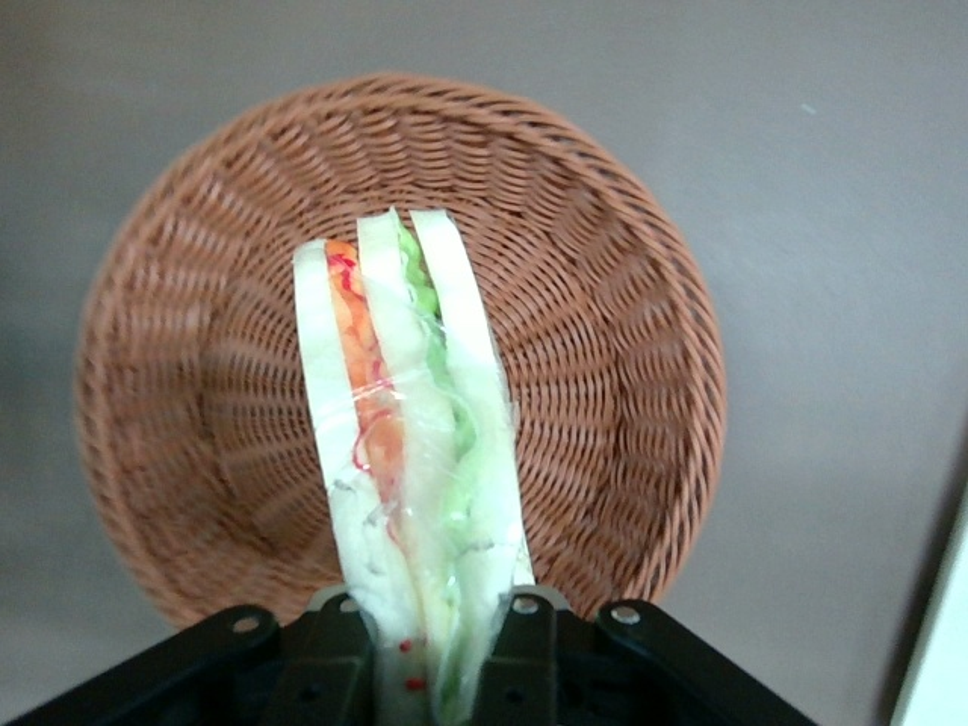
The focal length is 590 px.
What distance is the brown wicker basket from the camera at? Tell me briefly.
In camera coordinates, the brown wicker basket has a depth of 30.6cm.
